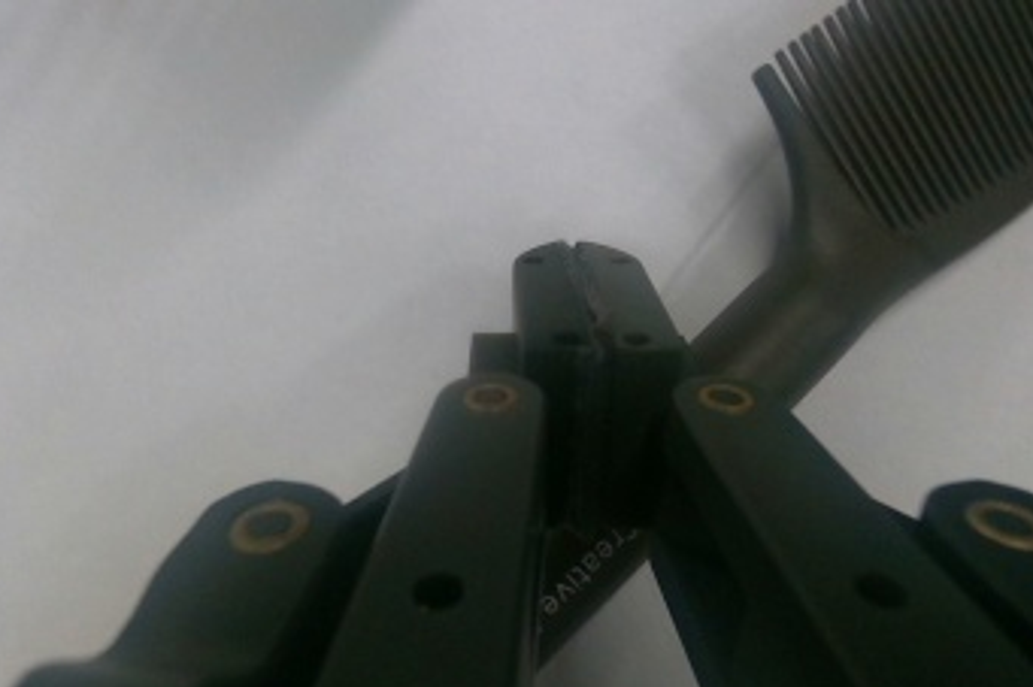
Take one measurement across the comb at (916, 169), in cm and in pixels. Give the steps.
Actual size ≈ 4.3 cm
Opposite edges: (803, 34), (978, 243)
Size in the image = √((978 - 803)² + (243 - 34)²) = 273 px
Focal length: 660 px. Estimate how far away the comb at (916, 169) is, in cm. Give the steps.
Distance from the camera = focal length × actual size / size in the image = 660 × 4.3 / 273 = 10.4 cm
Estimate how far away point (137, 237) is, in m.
0.108
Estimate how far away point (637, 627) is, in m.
0.109
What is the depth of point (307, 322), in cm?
10.9
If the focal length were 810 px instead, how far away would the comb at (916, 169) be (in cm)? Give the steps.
Distance from the camera = focal length × actual size / size in the image = 810 × 4.3 / 273 = 12.8 cm
